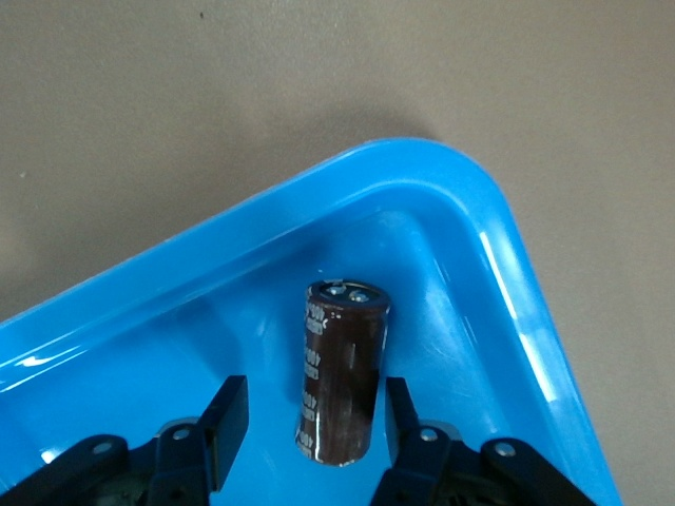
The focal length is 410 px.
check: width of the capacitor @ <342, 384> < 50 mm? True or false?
True
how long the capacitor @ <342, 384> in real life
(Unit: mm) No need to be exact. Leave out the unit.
66
